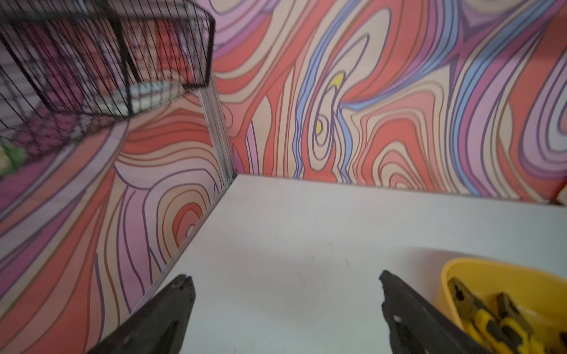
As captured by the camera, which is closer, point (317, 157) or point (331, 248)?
point (331, 248)

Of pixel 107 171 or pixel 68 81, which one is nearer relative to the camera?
pixel 68 81

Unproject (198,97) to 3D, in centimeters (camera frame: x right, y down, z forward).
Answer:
(-20.8, -17.1, 47.5)

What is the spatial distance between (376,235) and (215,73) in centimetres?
49.2

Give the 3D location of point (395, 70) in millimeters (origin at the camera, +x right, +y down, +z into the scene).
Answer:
(219, -193, 393)

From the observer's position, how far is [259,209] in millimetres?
464

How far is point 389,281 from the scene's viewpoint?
3.43 inches

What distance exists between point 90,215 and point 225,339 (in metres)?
0.250

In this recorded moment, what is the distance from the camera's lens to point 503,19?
0.325 m

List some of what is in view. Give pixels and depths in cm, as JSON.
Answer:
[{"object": "box", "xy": [479, 269], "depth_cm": 27.0}]

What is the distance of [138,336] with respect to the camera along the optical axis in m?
0.063

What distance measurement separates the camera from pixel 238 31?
0.420 metres

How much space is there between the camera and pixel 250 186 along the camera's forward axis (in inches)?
21.10

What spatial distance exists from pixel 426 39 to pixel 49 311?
2.239 feet

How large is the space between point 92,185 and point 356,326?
412 mm

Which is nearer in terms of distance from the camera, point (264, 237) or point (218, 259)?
point (218, 259)

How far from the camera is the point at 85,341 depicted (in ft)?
0.914

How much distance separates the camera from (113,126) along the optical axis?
29.9 cm
